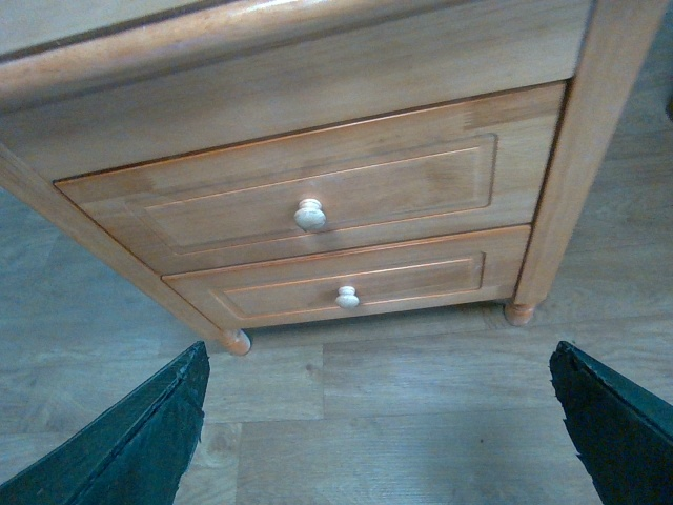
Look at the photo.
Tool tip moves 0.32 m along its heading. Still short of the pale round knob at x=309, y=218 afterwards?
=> No
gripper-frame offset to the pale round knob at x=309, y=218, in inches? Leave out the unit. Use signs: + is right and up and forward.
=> [-1.2, -2.6, 8.6]
